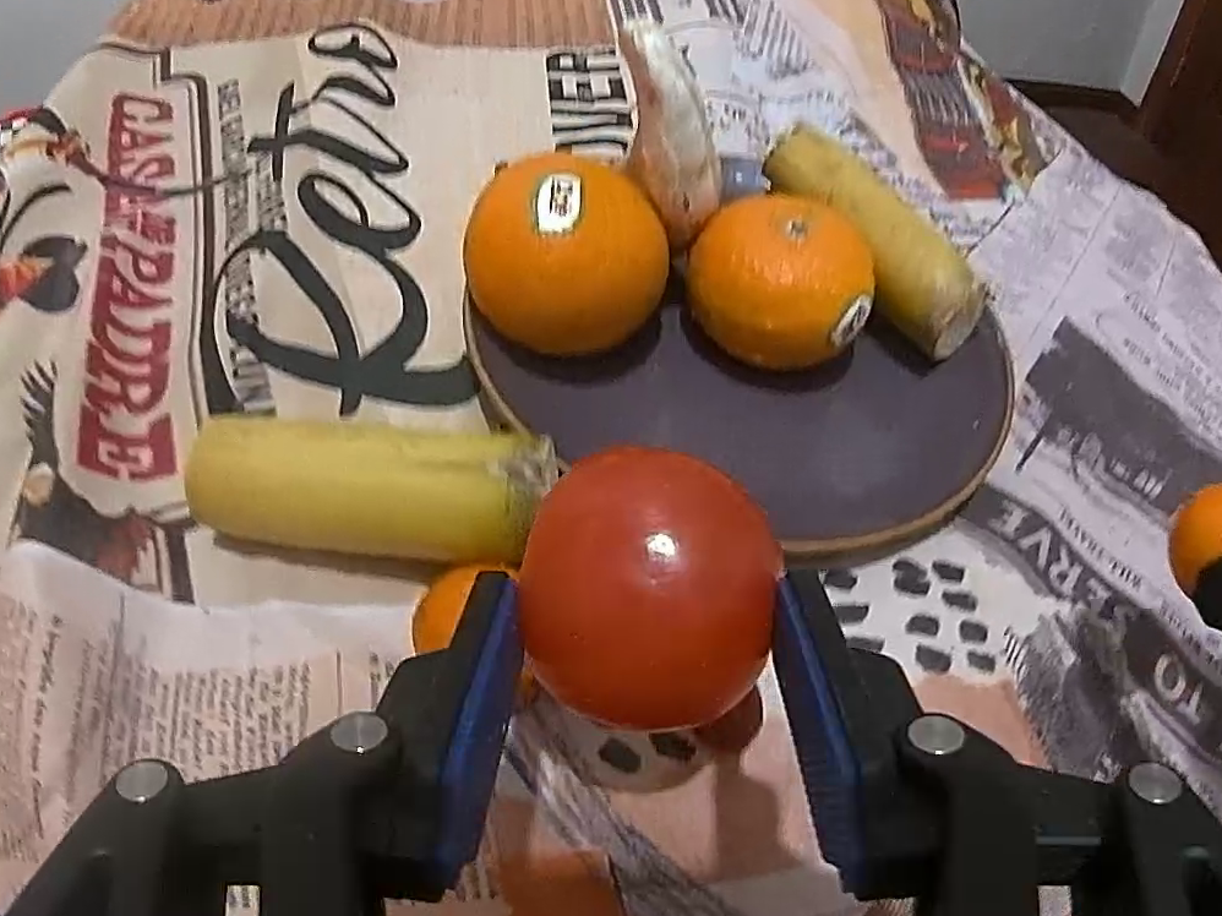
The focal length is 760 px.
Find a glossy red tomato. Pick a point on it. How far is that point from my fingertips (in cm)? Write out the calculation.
Where the fingertips would meet: at (650, 595), depth ≈ 13.1 cm
Glossy red tomato: at (647, 585), depth ≈ 10.6 cm
Ahead = object depth - fingertip depth = 10.6 - 13.1 = -2.5 cm
Right of the fingertips ≈ 0.0 cm
Down from the fingertips ≈ -0.8 cm
Distance = √(ahead² + right² + down²) = √((-2.5)² + 0.0² + (-0.8)²) = 2.6 cm
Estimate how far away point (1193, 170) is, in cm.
167.6
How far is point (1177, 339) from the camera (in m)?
0.31
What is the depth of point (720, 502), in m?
0.12
